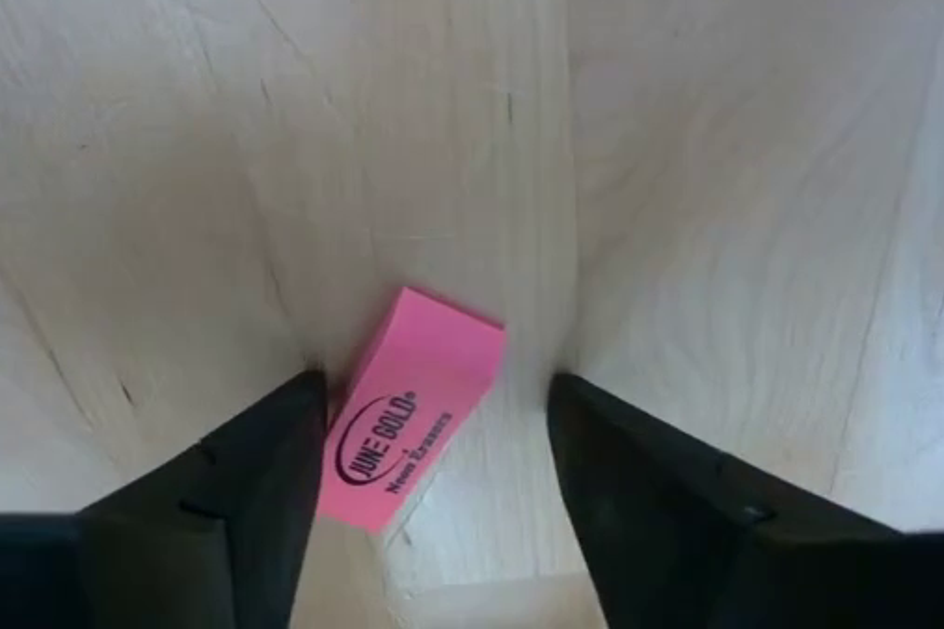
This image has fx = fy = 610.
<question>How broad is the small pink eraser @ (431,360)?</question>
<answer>1.9 cm</answer>
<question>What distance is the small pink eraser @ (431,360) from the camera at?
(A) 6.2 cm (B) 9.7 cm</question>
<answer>B</answer>
